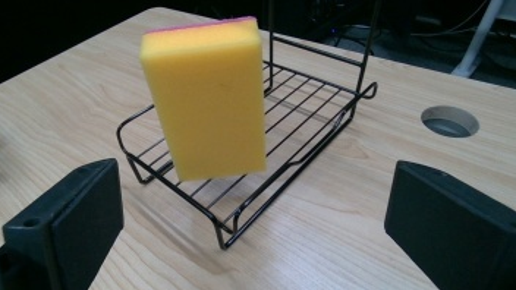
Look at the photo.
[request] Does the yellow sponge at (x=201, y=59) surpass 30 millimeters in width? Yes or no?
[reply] yes
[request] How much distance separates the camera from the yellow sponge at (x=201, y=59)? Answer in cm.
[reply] 17.8 centimeters
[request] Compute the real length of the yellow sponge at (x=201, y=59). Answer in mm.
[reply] 108 millimeters
